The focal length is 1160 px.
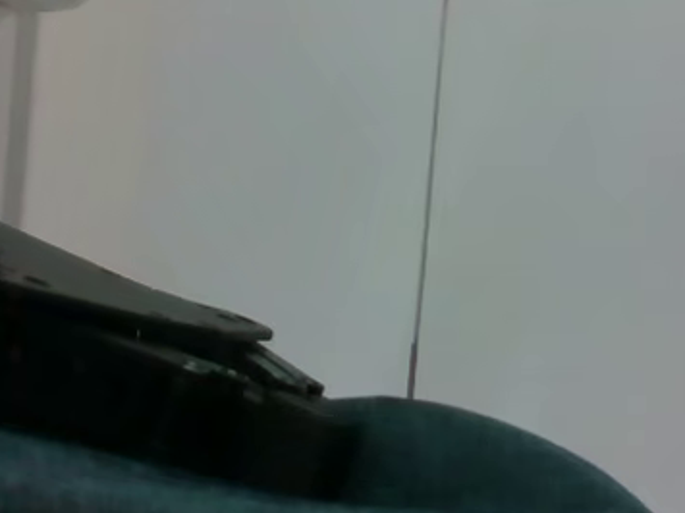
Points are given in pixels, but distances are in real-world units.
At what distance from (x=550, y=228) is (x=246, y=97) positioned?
0.318m

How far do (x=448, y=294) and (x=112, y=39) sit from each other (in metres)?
0.504

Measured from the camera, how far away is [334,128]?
74.1 centimetres

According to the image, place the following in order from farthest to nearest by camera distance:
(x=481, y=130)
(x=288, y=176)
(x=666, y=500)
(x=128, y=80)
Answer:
(x=128, y=80), (x=288, y=176), (x=481, y=130), (x=666, y=500)

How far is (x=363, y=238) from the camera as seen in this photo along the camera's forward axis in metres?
0.712

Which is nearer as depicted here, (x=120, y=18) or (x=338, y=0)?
(x=338, y=0)

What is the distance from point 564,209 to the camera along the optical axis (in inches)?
22.64

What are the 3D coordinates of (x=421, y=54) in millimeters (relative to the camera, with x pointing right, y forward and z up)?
(45, 670, 116)

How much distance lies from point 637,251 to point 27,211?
0.787 meters

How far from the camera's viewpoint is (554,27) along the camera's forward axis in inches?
23.01

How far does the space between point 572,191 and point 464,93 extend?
100mm

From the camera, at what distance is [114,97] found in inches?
40.13

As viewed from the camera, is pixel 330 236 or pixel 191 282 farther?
pixel 191 282

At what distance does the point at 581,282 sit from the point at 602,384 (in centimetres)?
5.1

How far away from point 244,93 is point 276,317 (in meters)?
0.165

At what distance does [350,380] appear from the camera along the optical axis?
0.715 metres

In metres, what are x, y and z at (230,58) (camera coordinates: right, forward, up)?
(-0.080, 0.850, 0.143)

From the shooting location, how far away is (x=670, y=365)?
52.0cm

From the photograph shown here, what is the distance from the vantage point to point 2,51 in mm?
1276

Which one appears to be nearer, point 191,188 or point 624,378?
point 624,378

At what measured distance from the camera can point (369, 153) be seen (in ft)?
2.326

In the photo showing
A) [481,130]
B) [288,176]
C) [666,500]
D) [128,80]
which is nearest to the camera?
[666,500]

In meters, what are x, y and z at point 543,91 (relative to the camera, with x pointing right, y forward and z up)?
(0.102, 0.590, 0.084)
